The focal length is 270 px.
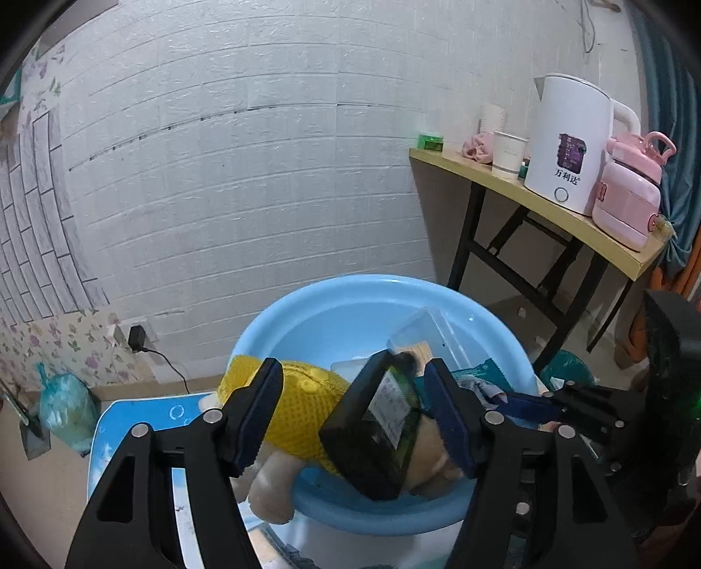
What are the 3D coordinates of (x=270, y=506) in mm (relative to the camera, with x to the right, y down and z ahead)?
(-39, 104, 96)

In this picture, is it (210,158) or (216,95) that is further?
(210,158)

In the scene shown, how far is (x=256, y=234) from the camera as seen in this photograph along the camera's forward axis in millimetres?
615

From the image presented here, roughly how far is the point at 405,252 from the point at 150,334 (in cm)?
83.2

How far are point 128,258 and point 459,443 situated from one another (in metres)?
0.755

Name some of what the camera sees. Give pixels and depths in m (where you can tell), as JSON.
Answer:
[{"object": "dark bottle", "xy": [378, 422], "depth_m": 0.129}, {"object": "white kettle", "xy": [565, 140]}, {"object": "blue basin", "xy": [280, 315], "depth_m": 0.256}]

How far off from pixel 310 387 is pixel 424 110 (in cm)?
69.5

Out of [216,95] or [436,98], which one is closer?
[216,95]

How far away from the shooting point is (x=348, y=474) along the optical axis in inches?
4.38

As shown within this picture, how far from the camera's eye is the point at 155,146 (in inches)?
15.63

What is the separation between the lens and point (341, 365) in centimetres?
28.6

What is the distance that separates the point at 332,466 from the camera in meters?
0.123

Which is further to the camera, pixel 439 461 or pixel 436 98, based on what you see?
pixel 436 98

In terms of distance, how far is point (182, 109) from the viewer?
14.88 inches

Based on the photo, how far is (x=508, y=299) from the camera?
1.205 metres

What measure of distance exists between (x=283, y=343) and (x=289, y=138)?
0.469 metres

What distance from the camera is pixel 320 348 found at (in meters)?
0.282

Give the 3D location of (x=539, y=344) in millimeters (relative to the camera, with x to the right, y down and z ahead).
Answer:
(892, 247, 1045)
